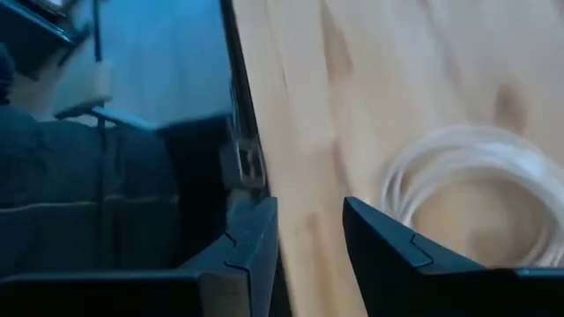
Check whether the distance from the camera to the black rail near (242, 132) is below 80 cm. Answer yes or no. Yes
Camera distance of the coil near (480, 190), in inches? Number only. 9.9
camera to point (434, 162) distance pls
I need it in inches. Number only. 10.6
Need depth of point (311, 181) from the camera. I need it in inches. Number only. 12.6
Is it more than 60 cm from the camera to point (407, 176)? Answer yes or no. No
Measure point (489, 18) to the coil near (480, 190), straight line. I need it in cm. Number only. 16.4
